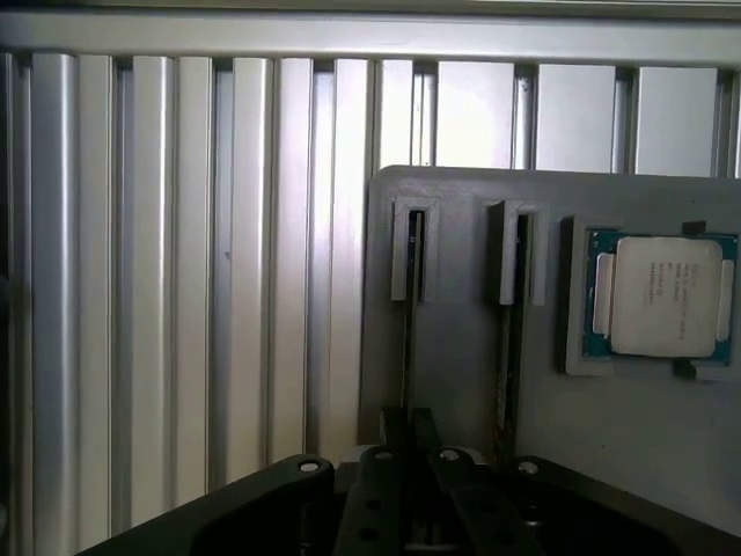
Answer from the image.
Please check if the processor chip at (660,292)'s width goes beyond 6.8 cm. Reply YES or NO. NO
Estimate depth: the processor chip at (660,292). It's 15.8 cm away.
